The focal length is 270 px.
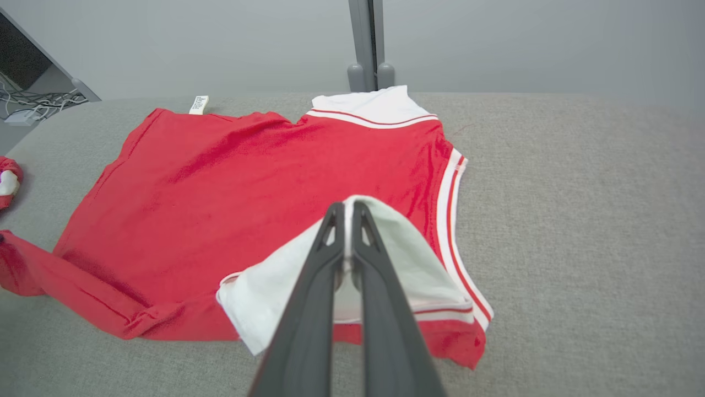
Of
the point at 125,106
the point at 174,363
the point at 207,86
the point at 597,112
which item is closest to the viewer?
the point at 174,363

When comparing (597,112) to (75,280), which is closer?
(75,280)

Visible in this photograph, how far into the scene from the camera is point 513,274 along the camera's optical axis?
0.676 ft

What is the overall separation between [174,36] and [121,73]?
29.6 cm

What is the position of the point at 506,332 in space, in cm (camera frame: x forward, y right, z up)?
(18.6, 10.9, -9.7)

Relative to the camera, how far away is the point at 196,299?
0.208 m

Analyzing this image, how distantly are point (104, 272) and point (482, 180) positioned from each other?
378 millimetres

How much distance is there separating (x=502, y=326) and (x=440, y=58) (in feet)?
1.759

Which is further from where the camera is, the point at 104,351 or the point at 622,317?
the point at 104,351

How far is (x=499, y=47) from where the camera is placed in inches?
20.22

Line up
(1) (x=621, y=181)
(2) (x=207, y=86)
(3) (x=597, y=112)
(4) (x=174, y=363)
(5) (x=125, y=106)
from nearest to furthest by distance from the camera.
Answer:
(4) (x=174, y=363)
(1) (x=621, y=181)
(3) (x=597, y=112)
(5) (x=125, y=106)
(2) (x=207, y=86)

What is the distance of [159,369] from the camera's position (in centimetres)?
20.6

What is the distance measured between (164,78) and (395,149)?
2.668 feet

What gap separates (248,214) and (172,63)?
70.1 centimetres

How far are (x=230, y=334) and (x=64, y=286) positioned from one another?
15.4 cm

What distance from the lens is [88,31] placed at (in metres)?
0.678

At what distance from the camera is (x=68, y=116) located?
1.580 feet

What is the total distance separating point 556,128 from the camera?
0.940 ft

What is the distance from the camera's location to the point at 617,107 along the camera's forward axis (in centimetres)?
29.9

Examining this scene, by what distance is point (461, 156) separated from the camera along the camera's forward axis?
26.7 centimetres

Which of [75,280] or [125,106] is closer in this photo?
[75,280]

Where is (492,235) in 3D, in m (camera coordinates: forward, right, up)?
(0.225, 0.118, -0.034)

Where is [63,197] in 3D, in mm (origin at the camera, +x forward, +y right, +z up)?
(332, -373, -4)
